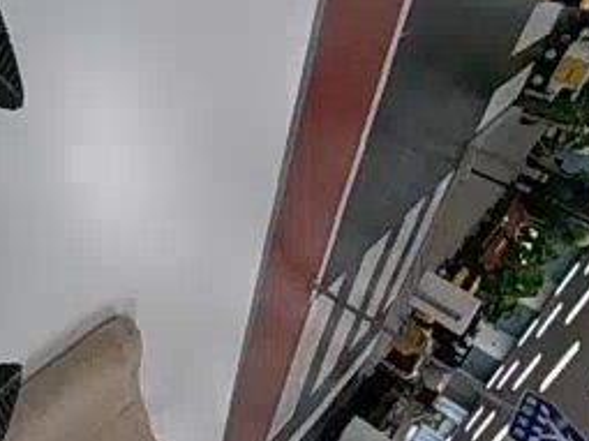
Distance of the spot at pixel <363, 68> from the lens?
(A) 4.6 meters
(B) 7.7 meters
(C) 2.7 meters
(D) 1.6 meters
(C)
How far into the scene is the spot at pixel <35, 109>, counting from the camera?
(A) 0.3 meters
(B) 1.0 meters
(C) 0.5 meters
(A)
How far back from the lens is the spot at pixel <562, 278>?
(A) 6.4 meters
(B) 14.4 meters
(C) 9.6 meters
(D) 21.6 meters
(C)
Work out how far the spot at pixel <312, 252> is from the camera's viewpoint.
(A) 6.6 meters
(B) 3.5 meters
(B)
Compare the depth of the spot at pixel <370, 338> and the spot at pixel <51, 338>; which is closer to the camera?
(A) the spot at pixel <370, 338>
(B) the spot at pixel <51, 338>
(B)
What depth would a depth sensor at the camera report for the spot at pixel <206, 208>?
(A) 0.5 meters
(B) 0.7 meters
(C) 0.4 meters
(A)
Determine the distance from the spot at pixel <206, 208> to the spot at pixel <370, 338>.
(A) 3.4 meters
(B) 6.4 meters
(B)
